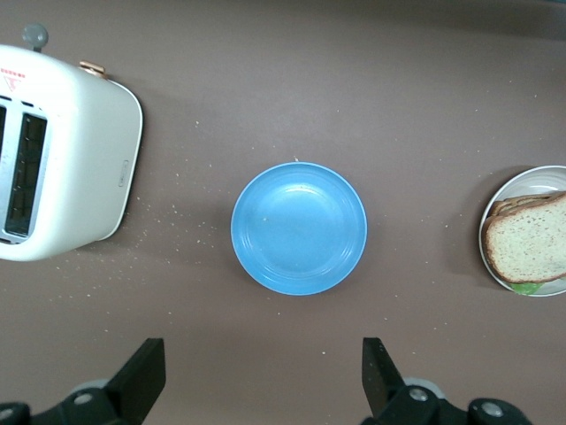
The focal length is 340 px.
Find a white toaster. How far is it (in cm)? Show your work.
Pixel: (72, 123)
Opposite edges: (71, 65), (71, 249)
Apparent size = 249 - 65 = 184 px
Physical size ≈ 20.4 cm
Distance = focal length · physical size / apparent size = 340 · 20.4 / 184 = 37.7 cm
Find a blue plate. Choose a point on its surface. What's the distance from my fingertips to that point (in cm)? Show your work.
Where the fingertips would meet: at (264, 346), depth ≈ 16.4 cm
Blue plate: at (299, 223), depth ≈ 51.7 cm
Ahead = object depth - fingertip depth = 51.7 - 16.4 = 35.3 cm
Right of the fingertips ≈ 3.0 cm
Down from the fingertips ≈ -5.2 cm
Total distance = √(ahead² + right² + down²) = √(35.3² + 3.0² + (-5.2)²) = 35.8 cm
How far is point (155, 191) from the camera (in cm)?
51.6
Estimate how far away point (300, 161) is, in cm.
51.0
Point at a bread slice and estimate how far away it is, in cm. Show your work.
Pixel: (523, 238)
Opposite edges: (523, 204), (526, 281)
Apparent size = √((526 - 523)² + (281 - 204)²) = 77 px
Physical size ≈ 11.5 cm
Distance = focal length · physical size / apparent size = 340 · 11.5 / 77 = 50.8 cm
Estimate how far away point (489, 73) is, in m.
0.491
